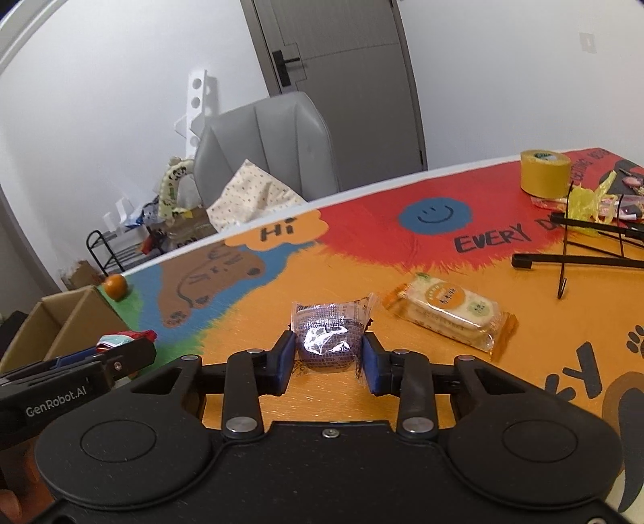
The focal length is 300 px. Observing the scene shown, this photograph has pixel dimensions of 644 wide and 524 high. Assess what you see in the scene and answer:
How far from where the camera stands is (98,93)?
4.150 ft

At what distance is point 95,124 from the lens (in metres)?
1.38

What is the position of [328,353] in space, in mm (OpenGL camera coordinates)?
(-1, -37, -127)

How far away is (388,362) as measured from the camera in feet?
0.33

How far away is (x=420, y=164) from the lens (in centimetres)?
188.2

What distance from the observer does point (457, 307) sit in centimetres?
20.9

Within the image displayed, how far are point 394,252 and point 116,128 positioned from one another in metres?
2.04

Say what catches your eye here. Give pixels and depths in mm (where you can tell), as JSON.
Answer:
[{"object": "clear-wrapped dark snack", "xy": [326, 342]}, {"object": "table", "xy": [322, 402], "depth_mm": 203}, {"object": "cracker pack", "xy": [451, 319], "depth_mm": 205}]

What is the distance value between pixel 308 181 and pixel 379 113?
1077mm

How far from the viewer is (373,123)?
5.564 feet

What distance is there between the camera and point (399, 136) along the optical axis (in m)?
1.76

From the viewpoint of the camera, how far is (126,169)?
161.0 centimetres

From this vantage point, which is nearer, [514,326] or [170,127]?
[514,326]

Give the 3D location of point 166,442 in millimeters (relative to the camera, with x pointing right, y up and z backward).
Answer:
(-33, -35, -46)

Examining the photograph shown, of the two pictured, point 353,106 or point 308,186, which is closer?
point 308,186

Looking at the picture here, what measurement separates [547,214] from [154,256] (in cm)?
219.8

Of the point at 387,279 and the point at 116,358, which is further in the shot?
the point at 387,279

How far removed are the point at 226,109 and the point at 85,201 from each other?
1.30 meters
